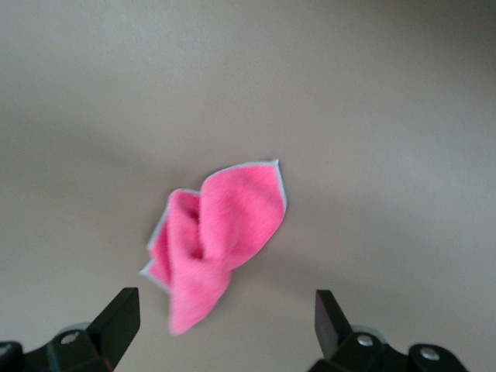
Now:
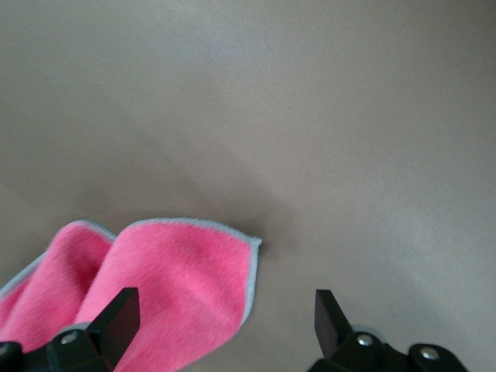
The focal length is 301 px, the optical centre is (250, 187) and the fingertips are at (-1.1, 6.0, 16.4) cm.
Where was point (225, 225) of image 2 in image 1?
[256, 160]
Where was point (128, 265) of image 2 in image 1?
[214, 196]
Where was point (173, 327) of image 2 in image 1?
[249, 224]
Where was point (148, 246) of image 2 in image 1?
[220, 184]
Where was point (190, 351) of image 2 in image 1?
[263, 235]
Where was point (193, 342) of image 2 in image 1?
[262, 229]
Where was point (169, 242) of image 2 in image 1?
[230, 179]
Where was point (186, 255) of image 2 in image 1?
[242, 182]
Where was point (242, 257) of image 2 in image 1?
[272, 174]
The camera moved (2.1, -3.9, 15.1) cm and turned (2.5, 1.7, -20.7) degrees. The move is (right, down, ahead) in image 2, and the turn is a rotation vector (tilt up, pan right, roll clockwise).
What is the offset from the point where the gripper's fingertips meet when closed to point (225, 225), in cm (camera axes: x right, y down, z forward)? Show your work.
In image 1: (256, 160)
Lens distortion: small
Without the rotation = (256, 160) rotated by (-2.5, -1.7, 20.7) degrees = (254, 175)
Shift in y = 175 - 225 = -50 px
Pixels from centre = 175 - 187 = -12 px
Depth = (focal length * move down - pixels from centre * move ahead) / shift = (301 * (-3.9) - (-12) * 15.1) / (-50) = (-1173.9 - (-181.2)) / (-50) = -992.7 / (-50) = 19.9 cm
Right of the camera = (x - centre x) * depth / focal length = (225 - 250) * 19.9 / 301 = -1.7 cm
Down from the camera = (y - centre y) * depth / focal length = (225 - 187) * 19.9 / 301 = 2.5 cm
From the fingertips = (right, down, depth) - fingertips = (-1.7, 2.5, 19.9) - (-1.1, 6.0, 16.4) = (-0.6, -3.5, 3.5) cm
Between the fingers? no
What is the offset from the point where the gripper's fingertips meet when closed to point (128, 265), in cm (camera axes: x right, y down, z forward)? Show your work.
In image 1: (214, 196)
Lens distortion: small
Without the rotation = (214, 196) rotated by (-2.5, -1.7, 20.7) degrees = (202, 194)
Shift in x = 202 - 128 = 74 px
Pixels from centre = 202 - 250 = -48 px
Depth = (focal length * move right - pixels from centre * move ahead) / shift = (301 * 2.1 - (-48) * 15.1) / 74 = (632.1 - (-724.8)) / 74 = 1356.9 / 74 = 18.3 cm
Right of the camera = (x - centre x) * depth / focal length = (128 - 250) * 18.3 / 301 = -7.4 cm
Down from the camera = (y - centre y) * depth / focal length = (265 - 187) * 18.3 / 301 = 4.7 cm
From the fingertips = (right, down, depth) - fingertips = (-7.4, 4.7, 18.3) - (-1.1, 6.0, 16.4) = (-6.3, -1.3, 1.9) cm
Between the fingers? no
